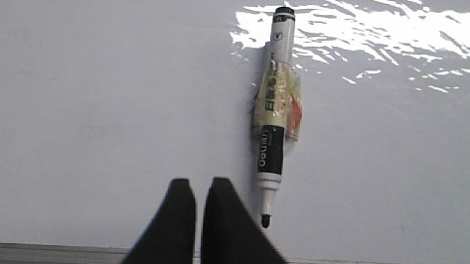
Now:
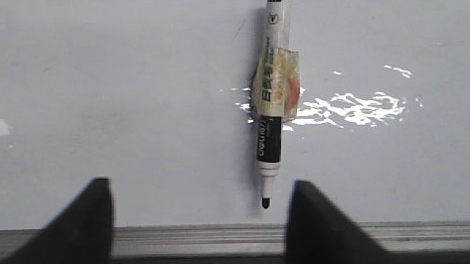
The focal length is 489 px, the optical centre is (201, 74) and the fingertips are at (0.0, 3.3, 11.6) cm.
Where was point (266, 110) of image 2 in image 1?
[268, 119]
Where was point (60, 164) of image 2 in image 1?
[48, 171]
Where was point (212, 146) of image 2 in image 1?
[209, 165]
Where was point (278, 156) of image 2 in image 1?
[280, 169]
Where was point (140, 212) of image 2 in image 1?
[127, 232]
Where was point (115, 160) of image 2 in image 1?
[109, 170]
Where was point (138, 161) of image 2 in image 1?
[133, 173]
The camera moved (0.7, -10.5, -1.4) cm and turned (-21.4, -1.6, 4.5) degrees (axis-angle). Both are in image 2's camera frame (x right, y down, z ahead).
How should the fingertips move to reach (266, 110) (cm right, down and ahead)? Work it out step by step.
Same point in image 1: (268, 119)
Lens distortion: small
Without the rotation = (268, 119) rotated by (21.4, 1.6, -4.5) degrees = (281, -74)
Shift in y = -74 - 110 = -184 px
Pixels from centre = -74 - 74 = -148 px
Depth = (focal length · move down - pixels from centre · move ahead) / shift = (489 · (-10.5) - (-148) · (-1.4)) / (-184) = (-5134.5 - 207.2) / (-184) = -5341.7 / (-184) = 29.0 cm
Right of the camera = (x - centre x) · depth / focal length = (266 - 201) · 29.0 / 489 = 3.9 cm
Down from the camera = (y - centre y) · depth / focal length = (110 - 74) · 29.0 / 489 = 2.1 cm
Offset = (right, down, depth) - fingertips = (3.9, 2.1, 29.0) - (0.0, 3.3, 11.6) = (3.9, -1.2, 17.4) cm
Between the fingers? no
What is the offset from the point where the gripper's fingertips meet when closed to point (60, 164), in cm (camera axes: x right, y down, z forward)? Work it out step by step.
Same point in image 1: (48, 171)
Lens distortion: small
Without the rotation = (48, 171) rotated by (21.4, 1.6, -4.5) degrees = (65, -3)
Shift in y = -3 - 164 = -167 px
Pixels from centre = -3 - 74 = -77 px
Depth = (focal length · move down - pixels from centre · move ahead) / shift = (489 · (-10.5) - (-77) · (-1.4)) / (-167) = (-5134.5 - 107.8) / (-167) = -5242.3 / (-167) = 31.4 cm
Right of the camera = (x - centre x) · depth / focal length = (60 - 201) · 31.4 / 489 = -9.1 cm
Down from the camera = (y - centre y) · depth / focal length = (164 - 74) · 31.4 / 489 = 5.8 cm
Offset = (right, down, depth) - fingertips = (-9.1, 5.8, 31.4) - (0.0, 3.3, 11.6) = (-9.1, 2.5, 19.8) cm
Between the fingers? no
